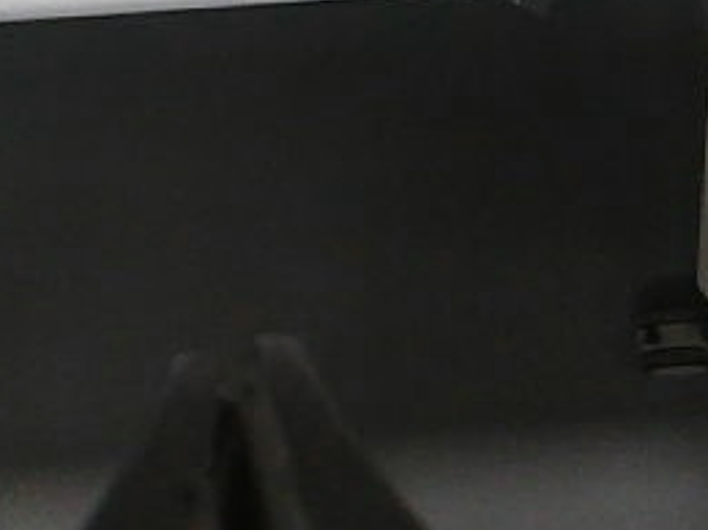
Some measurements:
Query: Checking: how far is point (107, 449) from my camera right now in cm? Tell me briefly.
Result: The photo places point (107, 449) at a depth of 107.8 centimetres.
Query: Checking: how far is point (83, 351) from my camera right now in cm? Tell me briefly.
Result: The photo places point (83, 351) at a depth of 109.2 centimetres.
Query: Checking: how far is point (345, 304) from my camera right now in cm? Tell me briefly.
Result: The photo places point (345, 304) at a depth of 111.9 centimetres.
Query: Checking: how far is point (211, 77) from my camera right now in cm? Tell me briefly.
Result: The photo places point (211, 77) at a depth of 115.1 centimetres.
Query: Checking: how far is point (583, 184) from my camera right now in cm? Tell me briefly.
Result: The photo places point (583, 184) at a depth of 115.7 centimetres.
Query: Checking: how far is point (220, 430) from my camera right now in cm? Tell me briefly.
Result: The photo places point (220, 430) at a depth of 9.7 centimetres.
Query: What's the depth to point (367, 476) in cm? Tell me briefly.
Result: The z-distance from the camera to point (367, 476) is 9.2 centimetres.
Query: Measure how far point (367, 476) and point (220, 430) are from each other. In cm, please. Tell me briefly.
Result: From point (367, 476) to point (220, 430) it is 1.2 centimetres.
